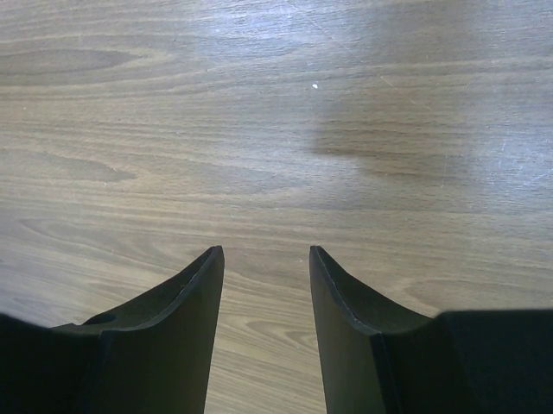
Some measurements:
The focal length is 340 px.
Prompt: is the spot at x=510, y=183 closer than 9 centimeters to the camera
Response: No

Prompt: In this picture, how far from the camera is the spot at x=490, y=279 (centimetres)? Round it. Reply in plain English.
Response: It's 18 centimeters away.

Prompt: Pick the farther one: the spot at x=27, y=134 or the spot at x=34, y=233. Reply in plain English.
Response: My answer is the spot at x=34, y=233.

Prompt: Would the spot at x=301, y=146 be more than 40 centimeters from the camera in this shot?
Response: No

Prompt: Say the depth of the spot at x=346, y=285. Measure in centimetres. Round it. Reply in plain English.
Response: 10 centimeters from the camera.

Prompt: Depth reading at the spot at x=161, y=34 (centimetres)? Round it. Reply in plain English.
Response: 19 centimeters from the camera.

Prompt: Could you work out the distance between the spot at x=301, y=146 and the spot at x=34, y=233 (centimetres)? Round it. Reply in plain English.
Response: That's roughly 32 centimeters.

